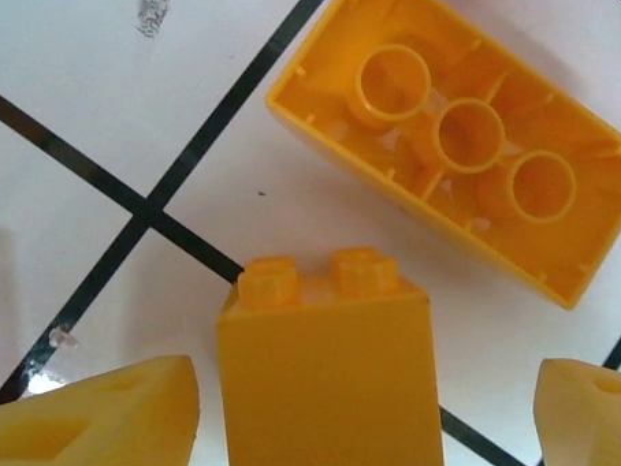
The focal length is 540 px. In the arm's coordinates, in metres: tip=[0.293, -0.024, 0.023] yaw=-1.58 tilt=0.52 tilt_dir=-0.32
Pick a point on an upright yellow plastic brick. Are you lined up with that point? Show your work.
Upright yellow plastic brick: at (330, 432)
Going straight down, the gripper lands at: (366, 384)
Error right in the picture ≈ -0.008 m
Error up in the picture ≈ -0.002 m
Picture right, in the arm's axes = (cos(yaw), sin(yaw)) = (cos(-1.58), sin(-1.58)) = (-0.009, -1.000)
Picture up, in the arm's axes = (-sin(yaw), cos(yaw)) = (1.000, -0.009)
Move = error right × picture right + error up × picture up = -0.008 × (-0.009, -1.000) + (-0.002) × (1.000, -0.009) = (-0.002, 0.008) m
Target = tip + move = (0.293, -0.024) + (-0.002, 0.008) = (0.291, -0.016) m
Length of the move = √((-0.002)² + 0.008²) = 0.008 m
Lined up (within 0.02 m)? 0.008 < 0.02, so yes
